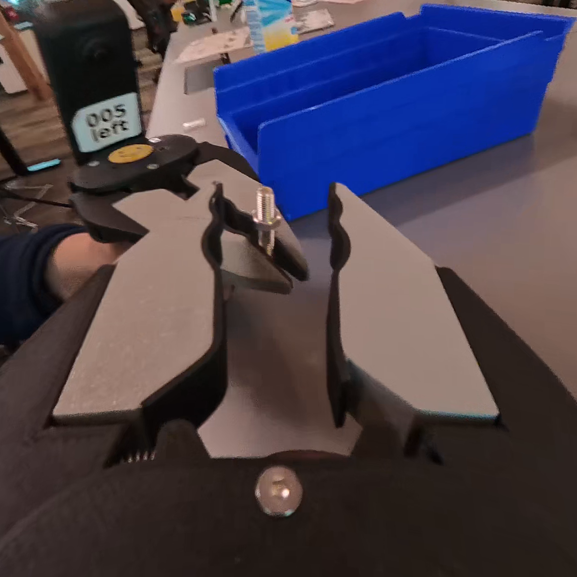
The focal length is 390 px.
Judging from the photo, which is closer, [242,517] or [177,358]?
[242,517]

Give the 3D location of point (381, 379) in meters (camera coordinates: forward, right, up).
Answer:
(0.072, 0.016, -0.015)

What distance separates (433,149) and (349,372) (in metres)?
0.329

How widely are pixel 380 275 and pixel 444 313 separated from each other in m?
0.016

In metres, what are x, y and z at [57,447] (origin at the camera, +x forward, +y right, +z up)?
(0.062, -0.034, -0.023)

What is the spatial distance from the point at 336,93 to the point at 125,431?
1.626 feet

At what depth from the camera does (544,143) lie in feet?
1.169

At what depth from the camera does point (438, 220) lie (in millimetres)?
314

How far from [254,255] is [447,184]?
25.8 centimetres

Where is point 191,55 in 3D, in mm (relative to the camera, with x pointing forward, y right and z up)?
(987, -274, 658)

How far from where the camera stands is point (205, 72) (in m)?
0.822

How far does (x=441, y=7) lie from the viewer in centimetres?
40.8

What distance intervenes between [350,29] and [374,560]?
51.9cm

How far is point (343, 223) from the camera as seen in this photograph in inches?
4.25

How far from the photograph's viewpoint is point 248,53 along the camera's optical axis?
0.867 m

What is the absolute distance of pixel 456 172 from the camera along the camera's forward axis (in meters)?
0.354

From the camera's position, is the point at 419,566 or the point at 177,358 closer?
the point at 419,566

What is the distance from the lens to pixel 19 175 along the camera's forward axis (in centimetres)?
265.7

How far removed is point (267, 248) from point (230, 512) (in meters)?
0.109

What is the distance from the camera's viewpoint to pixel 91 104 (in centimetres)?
19.8
